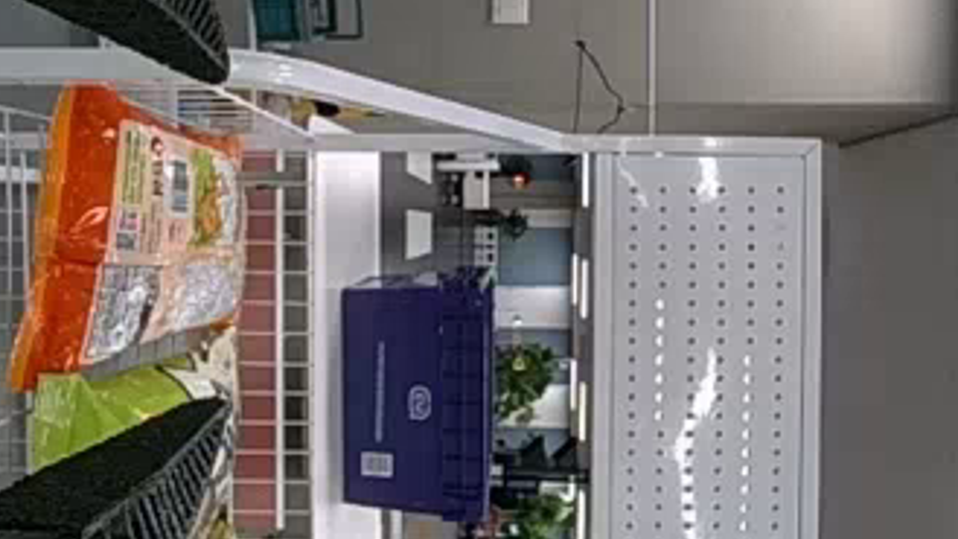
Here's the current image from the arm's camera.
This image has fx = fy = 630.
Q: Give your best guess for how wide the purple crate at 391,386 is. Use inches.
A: 13.7 inches
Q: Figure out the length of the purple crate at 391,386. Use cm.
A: 51.9 centimetres
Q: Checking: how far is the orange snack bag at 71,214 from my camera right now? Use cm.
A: 31.9 centimetres
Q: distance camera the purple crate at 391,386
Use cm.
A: 141.6 centimetres
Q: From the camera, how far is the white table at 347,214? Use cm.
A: 147.8 centimetres
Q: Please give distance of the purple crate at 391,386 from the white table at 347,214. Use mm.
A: 408 millimetres
